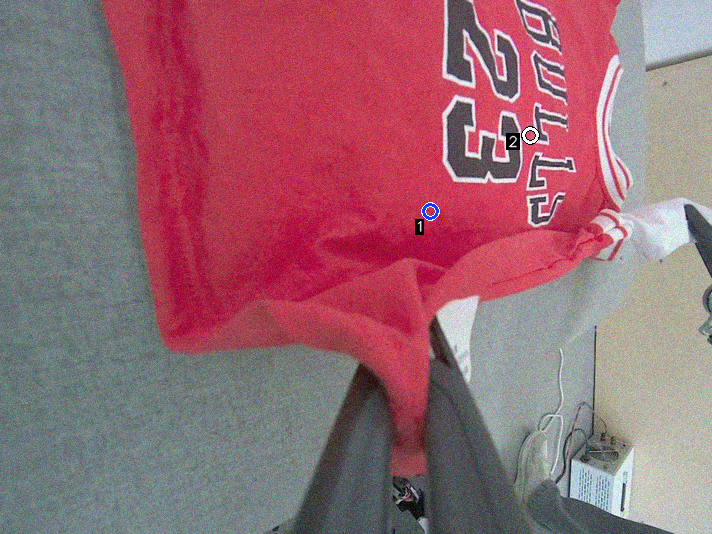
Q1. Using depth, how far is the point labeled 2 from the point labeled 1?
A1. About 10.5 centimetres

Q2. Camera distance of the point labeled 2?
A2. About 21.1 centimetres

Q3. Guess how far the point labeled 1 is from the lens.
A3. About 16.1 centimetres

